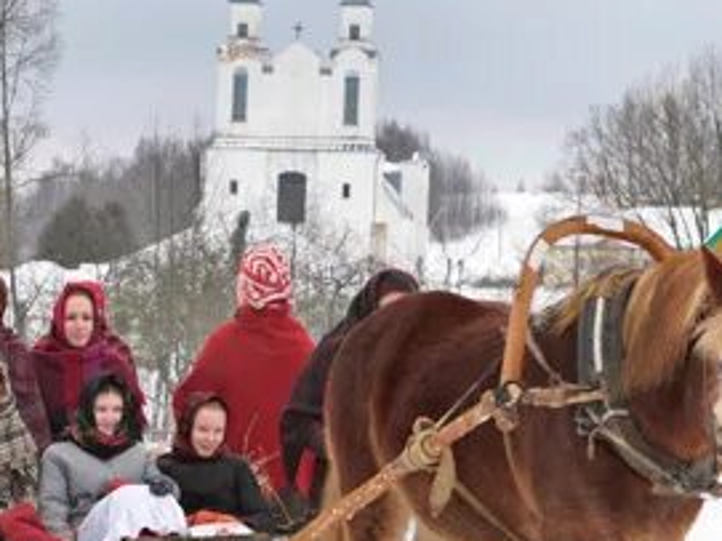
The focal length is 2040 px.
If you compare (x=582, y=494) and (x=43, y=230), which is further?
(x=43, y=230)

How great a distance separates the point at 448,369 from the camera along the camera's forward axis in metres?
7.37

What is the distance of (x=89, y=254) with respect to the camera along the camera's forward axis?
72.5 metres

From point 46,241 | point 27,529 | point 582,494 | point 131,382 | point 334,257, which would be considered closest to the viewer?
point 582,494

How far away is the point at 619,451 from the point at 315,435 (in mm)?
3113

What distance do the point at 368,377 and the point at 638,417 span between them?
1.83 m

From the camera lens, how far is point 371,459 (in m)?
7.77

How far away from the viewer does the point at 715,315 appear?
589 centimetres

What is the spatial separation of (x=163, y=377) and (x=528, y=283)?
2866 cm

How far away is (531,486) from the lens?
6.57 meters

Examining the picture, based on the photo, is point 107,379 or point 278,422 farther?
point 278,422

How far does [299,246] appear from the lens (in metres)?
58.0

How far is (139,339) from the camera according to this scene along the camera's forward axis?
36.7m

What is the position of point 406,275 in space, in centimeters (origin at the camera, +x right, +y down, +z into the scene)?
(21, 3, 940)

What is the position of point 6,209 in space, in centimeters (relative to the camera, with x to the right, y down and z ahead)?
(-750, -131, 4286)

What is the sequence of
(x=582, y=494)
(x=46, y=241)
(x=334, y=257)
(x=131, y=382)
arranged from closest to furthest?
(x=582, y=494) < (x=131, y=382) < (x=334, y=257) < (x=46, y=241)

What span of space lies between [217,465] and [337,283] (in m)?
32.9

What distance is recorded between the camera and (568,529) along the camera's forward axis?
6.36m

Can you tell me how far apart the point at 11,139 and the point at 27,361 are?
112 ft

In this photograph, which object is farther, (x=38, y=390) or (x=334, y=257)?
(x=334, y=257)

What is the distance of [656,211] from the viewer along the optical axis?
191 ft

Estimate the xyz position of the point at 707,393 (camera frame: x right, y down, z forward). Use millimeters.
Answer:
(986, 352, 5915)

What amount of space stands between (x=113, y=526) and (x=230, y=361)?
235cm
